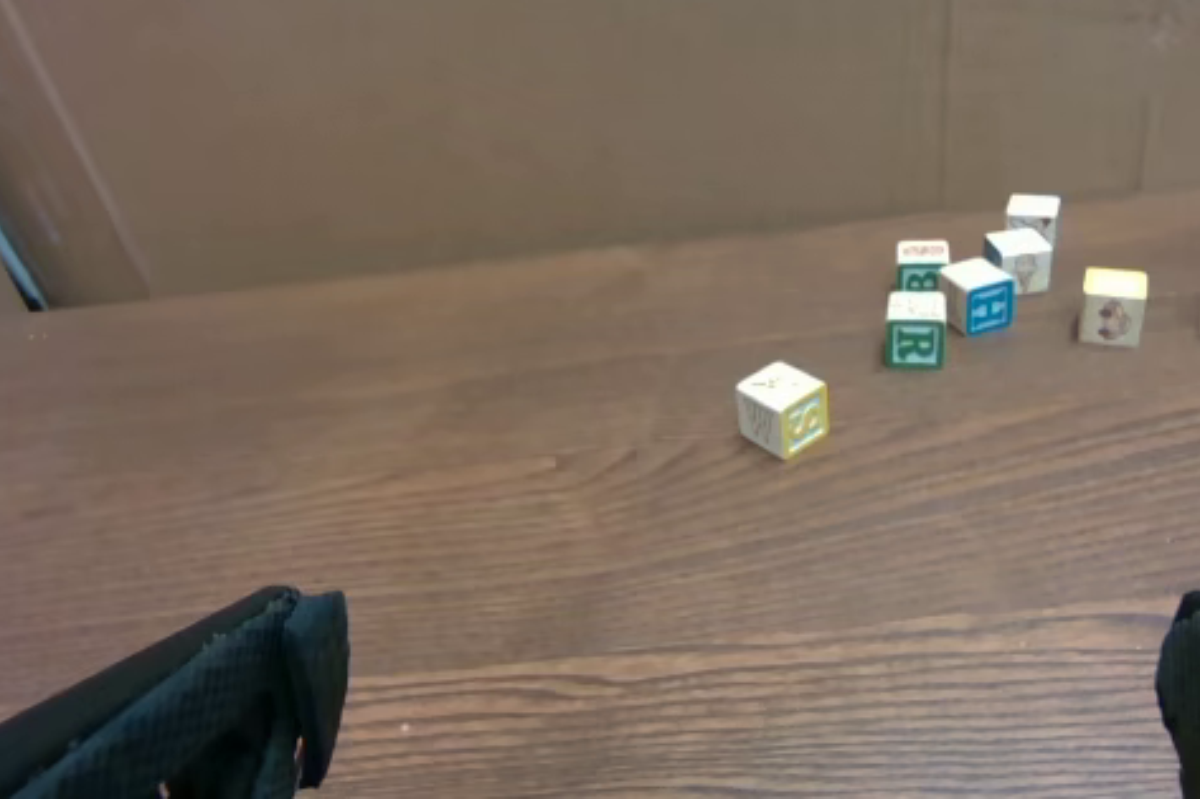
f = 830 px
**Question:** Determine the physical width of the white cube near (782,396). A rough figure will do.
**Answer:** 42 mm

**Question:** i need the depth for the white cube near (782,396)
A rough figure will do.
**Answer:** 378 mm

**Question:** Guess how far the cream cube near (1115,287) is from the lens. A rough figure will do.
**Answer:** 431 mm

